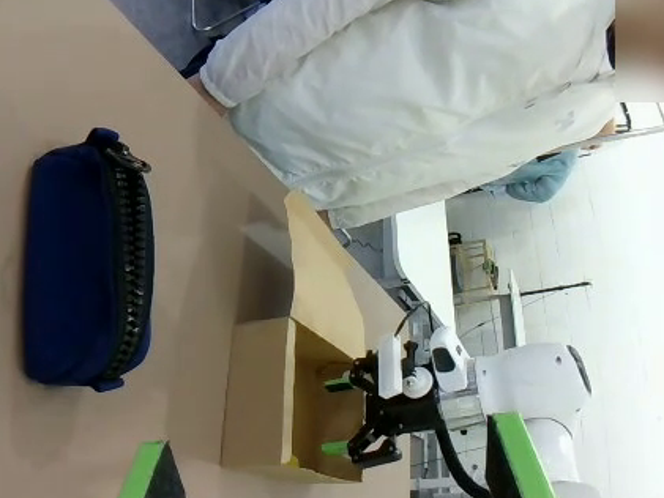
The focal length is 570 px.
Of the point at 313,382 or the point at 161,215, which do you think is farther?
the point at 313,382

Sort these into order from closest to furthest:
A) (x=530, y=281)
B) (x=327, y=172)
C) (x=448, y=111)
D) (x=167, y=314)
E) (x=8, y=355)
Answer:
(x=8, y=355), (x=167, y=314), (x=448, y=111), (x=327, y=172), (x=530, y=281)

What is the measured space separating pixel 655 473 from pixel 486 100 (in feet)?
12.90

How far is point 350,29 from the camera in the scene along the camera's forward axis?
0.79m

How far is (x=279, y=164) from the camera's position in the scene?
3.076 ft

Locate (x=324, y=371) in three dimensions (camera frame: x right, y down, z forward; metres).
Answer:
(-0.012, 0.194, 0.890)

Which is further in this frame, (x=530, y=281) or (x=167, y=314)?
(x=530, y=281)

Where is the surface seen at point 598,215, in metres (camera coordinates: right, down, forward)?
(2.255, -0.305, 4.468)

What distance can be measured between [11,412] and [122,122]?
0.33 m

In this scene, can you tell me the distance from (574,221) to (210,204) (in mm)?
4430

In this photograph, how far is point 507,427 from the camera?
0.13 metres

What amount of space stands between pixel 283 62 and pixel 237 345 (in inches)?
16.22

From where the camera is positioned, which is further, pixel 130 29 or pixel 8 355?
pixel 130 29

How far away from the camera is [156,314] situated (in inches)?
23.20

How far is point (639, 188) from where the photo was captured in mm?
4351

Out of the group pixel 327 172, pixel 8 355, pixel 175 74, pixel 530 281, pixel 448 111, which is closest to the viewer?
pixel 8 355

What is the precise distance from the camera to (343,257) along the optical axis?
3.113 ft

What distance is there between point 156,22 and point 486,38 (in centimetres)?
162.6

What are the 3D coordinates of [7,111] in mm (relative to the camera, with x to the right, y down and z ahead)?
(-289, -127, 443)

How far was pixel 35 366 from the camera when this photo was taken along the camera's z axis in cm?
41.0

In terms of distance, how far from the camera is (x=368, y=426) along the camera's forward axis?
2.282ft

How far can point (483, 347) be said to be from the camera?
4.49 metres

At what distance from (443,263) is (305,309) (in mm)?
1175
